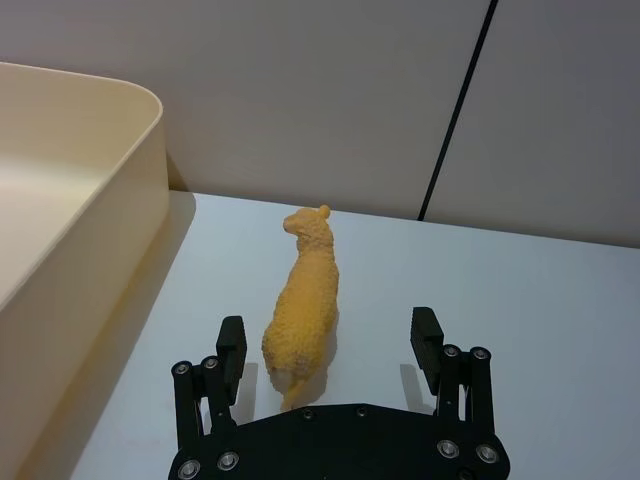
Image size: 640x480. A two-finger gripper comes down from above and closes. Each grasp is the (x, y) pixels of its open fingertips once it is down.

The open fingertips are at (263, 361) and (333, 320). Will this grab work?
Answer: No

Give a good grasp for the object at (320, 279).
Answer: [[258, 294], [357, 307]]

